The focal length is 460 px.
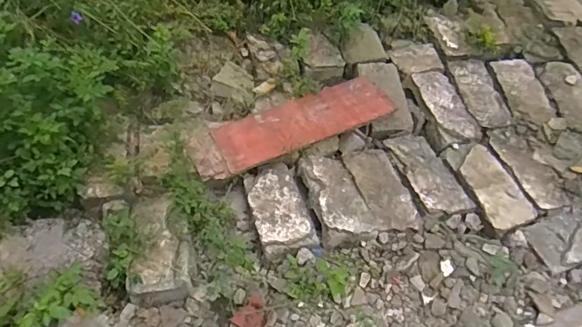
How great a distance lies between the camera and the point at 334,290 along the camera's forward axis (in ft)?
4.76

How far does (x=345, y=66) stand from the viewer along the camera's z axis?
2080 millimetres

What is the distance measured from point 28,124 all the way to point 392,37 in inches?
61.87

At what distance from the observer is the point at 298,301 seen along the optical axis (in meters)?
1.44

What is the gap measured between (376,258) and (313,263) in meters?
0.21

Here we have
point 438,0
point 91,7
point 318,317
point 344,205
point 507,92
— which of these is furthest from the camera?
point 438,0

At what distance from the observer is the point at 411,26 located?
2.20 m

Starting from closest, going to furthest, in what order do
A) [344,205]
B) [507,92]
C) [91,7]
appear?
[344,205], [91,7], [507,92]

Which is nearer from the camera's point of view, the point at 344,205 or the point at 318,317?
the point at 318,317

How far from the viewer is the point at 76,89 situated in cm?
160.5

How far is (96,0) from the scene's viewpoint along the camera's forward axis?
1.86 meters

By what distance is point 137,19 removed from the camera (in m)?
1.90

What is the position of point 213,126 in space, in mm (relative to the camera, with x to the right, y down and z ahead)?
(-308, -146, 1815)

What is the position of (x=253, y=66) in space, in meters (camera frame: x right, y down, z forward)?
(-0.167, -0.432, 2.040)

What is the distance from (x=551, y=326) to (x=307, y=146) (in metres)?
0.99

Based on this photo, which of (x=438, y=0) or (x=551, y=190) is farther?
(x=438, y=0)

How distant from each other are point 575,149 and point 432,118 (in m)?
0.57

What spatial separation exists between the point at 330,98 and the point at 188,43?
686mm

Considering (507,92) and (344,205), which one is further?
(507,92)

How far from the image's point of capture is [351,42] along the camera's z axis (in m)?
2.12

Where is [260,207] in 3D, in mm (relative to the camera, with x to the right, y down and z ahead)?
(-104, 153, 1584)

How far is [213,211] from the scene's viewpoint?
157.4 centimetres

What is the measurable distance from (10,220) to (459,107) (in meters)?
1.74
